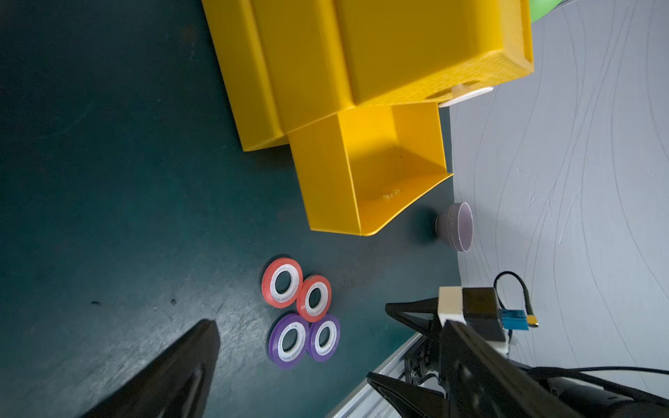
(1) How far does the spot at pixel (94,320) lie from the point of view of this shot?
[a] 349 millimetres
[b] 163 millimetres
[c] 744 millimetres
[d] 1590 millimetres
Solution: [b] 163 millimetres
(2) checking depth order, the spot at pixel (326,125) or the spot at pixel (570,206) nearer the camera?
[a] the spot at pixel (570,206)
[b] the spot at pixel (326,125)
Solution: [b] the spot at pixel (326,125)
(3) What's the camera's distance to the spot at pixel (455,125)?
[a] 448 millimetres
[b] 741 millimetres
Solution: [b] 741 millimetres
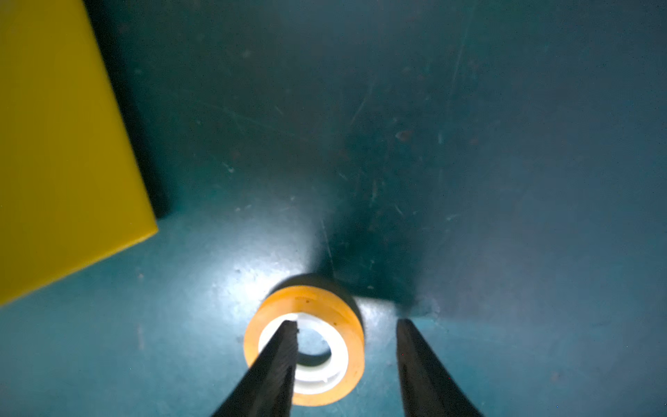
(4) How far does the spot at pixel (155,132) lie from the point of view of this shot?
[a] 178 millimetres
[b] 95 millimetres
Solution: [b] 95 millimetres
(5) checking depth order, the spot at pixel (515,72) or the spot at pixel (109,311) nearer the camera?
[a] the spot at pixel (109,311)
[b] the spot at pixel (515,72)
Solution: [b] the spot at pixel (515,72)
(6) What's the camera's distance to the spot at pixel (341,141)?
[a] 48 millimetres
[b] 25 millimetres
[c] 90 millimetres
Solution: [c] 90 millimetres
